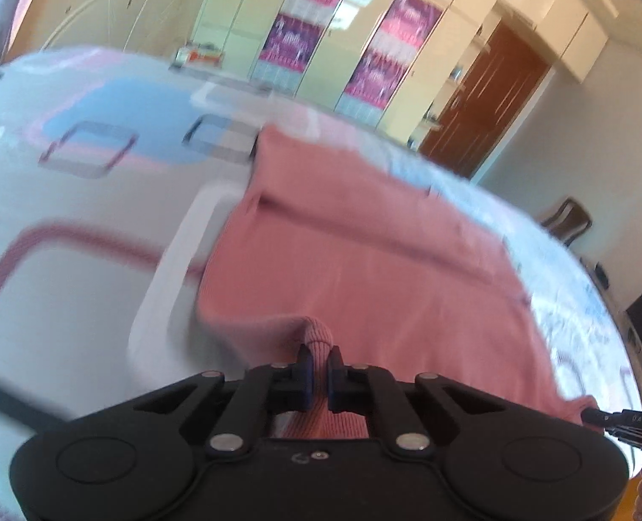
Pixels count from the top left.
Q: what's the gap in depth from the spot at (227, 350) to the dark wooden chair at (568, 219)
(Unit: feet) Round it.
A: 7 feet
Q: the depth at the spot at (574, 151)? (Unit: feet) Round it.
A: 7 feet
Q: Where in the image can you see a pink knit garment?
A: (362, 244)
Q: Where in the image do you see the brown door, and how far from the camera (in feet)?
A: (485, 96), 10 feet
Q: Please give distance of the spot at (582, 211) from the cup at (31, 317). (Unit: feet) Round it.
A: no cup visible
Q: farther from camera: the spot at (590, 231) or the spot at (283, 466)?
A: the spot at (590, 231)
